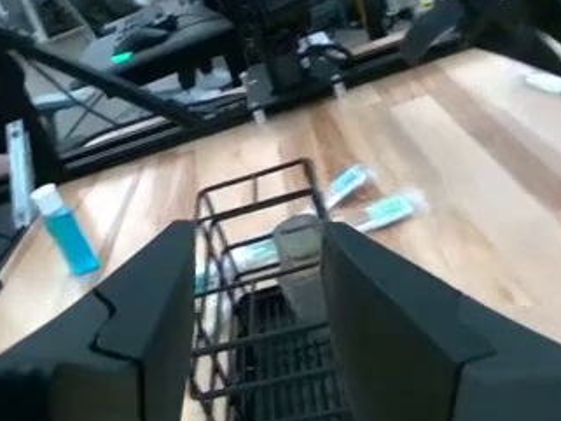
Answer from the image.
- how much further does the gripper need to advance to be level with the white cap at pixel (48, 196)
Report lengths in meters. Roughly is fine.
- approximately 0.37 meters
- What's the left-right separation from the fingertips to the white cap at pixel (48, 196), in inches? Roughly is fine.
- left by 6 inches
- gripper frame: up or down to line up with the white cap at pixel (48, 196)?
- down
